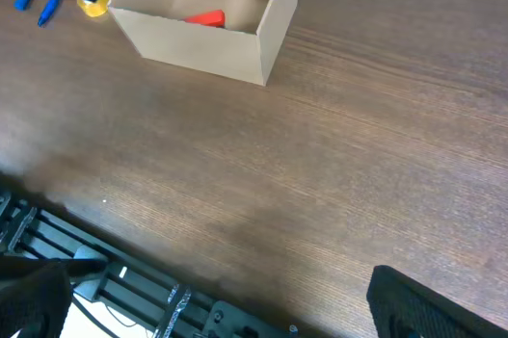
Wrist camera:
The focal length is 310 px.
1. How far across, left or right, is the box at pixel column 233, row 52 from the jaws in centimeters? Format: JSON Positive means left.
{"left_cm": -1.3}
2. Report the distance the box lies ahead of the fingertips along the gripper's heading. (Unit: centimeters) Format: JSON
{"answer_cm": 32.0}
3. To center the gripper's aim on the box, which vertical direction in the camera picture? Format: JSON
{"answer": "up"}
